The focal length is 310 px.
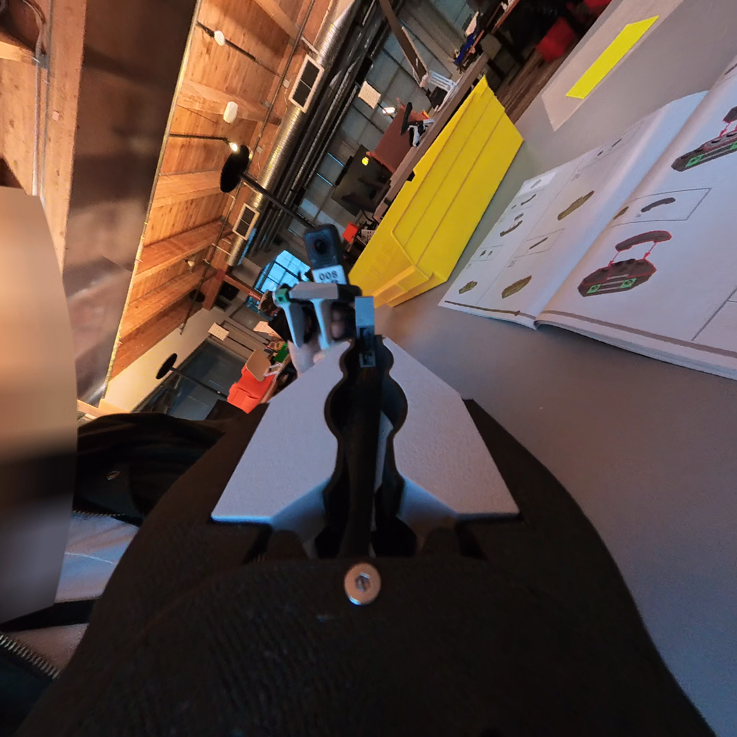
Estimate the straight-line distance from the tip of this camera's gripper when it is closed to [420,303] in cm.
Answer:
33.4

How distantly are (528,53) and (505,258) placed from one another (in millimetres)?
6173

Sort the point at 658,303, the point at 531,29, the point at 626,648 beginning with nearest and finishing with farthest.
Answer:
the point at 626,648 → the point at 658,303 → the point at 531,29

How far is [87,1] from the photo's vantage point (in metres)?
1.998

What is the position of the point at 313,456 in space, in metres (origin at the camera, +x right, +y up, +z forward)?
(-0.014, -0.022, 0.077)

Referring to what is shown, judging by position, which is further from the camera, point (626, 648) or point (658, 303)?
point (658, 303)

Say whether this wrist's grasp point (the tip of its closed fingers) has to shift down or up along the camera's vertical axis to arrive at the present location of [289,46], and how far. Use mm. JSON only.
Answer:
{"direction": "up", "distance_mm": 5049}

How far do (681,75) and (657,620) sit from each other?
1.173 feet

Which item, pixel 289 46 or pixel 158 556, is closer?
pixel 158 556

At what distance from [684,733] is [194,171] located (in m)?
6.288

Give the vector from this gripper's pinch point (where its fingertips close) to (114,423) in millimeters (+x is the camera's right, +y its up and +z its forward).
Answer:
(-312, -81, 228)

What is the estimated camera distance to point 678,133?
0.184m

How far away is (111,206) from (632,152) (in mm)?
4096

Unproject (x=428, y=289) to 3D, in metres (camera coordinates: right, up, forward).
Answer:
(0.090, 0.118, 0.460)

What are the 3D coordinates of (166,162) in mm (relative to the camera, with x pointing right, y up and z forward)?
(-2693, 2739, 4112)

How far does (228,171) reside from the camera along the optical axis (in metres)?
2.563

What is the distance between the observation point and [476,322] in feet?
0.970

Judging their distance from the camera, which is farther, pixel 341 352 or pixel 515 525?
pixel 341 352

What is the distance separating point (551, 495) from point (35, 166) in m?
3.920

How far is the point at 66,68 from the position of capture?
7.066ft

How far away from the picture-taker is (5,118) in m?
2.339

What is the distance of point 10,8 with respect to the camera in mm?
2018

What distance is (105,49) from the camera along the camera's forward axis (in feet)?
7.246

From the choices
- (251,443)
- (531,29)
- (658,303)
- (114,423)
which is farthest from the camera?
(531,29)

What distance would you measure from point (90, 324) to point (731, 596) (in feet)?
16.091

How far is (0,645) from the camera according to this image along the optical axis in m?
0.210

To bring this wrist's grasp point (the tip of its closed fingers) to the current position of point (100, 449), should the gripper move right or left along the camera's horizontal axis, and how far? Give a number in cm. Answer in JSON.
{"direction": "left", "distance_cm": 29.3}
